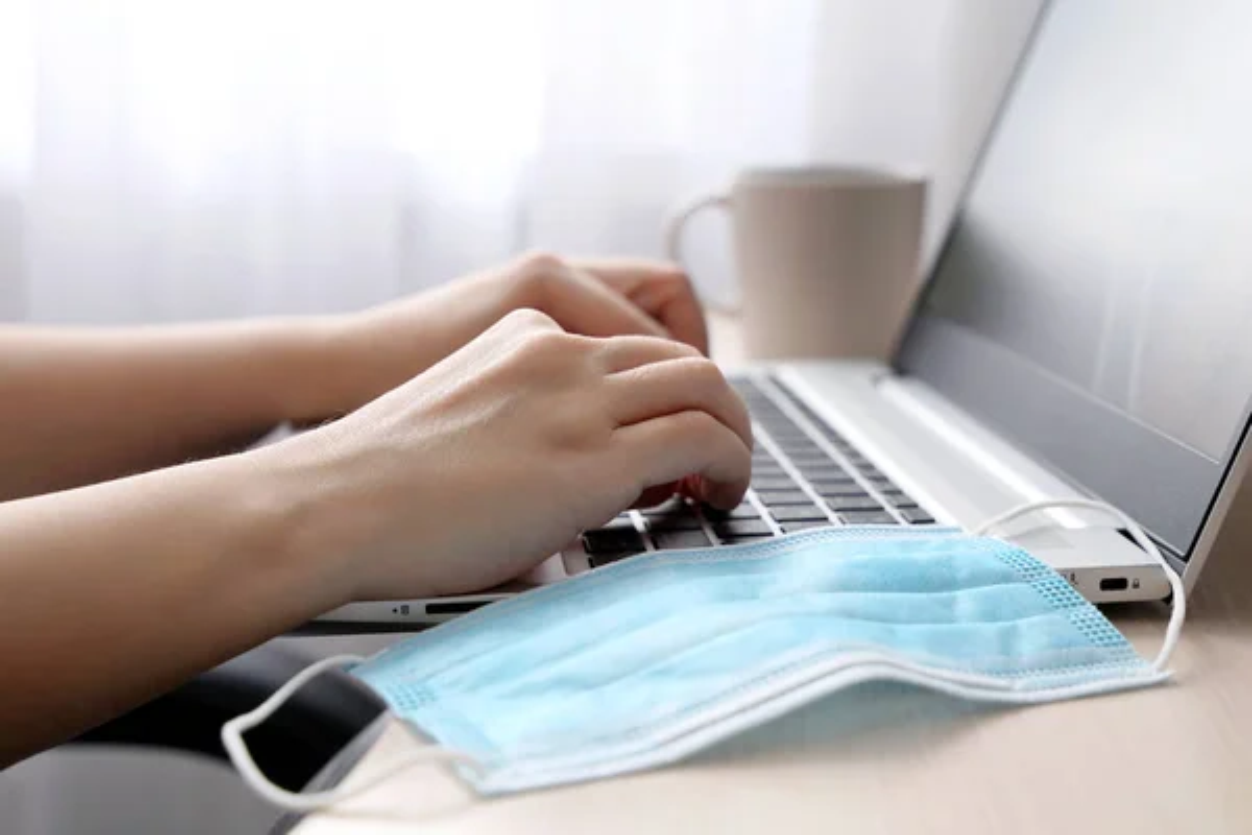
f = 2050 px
**Question:** Please identify which of point <554, 698> and the laptop keyboard is nearest the camera.
**Answer:** point <554, 698>

**Question:** Order point <898, 587> and the mask ear loop at <314, 796> by distance to the camera: which is closest?
**Answer:** mask ear loop at <314, 796>

**Question:** The face mask at <731, 652> further away than point <1240, 289>? Answer yes or no.
**Answer:** no

